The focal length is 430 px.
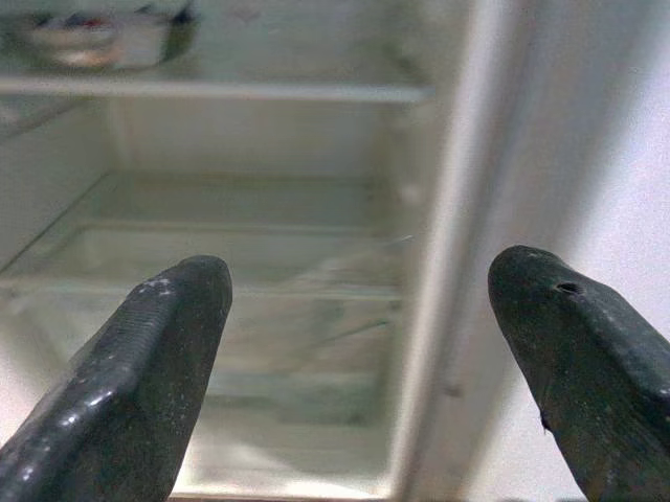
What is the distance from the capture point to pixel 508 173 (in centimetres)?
19.2

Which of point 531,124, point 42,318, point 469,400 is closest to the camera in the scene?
point 531,124

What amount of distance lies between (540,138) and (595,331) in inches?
5.25

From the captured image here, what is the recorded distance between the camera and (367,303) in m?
0.396

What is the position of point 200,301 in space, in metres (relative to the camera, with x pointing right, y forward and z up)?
(-0.025, 0.079, -0.010)

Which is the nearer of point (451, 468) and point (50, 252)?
point (451, 468)

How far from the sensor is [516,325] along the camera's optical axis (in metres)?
0.090

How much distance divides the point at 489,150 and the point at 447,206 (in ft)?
0.156

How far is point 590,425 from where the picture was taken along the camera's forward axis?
0.066 meters

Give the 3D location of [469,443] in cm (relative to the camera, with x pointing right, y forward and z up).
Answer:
(8.9, 28.6, -13.0)

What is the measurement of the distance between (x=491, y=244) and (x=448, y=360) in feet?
0.326

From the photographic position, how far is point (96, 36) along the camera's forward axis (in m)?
0.310

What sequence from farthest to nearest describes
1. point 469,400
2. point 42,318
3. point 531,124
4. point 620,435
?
point 42,318, point 469,400, point 531,124, point 620,435

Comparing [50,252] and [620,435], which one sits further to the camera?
[50,252]

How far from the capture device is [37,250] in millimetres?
448

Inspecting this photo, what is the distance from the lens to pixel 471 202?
0.719ft

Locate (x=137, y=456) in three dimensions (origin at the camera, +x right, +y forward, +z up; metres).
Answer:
(-0.028, 0.060, -0.029)

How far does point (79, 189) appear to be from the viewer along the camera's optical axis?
515 mm

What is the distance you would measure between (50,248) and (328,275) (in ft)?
1.034

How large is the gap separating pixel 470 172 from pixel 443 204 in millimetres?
29

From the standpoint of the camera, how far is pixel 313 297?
15.48 inches

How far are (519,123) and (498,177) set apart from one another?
0.026m

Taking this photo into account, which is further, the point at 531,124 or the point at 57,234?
the point at 57,234
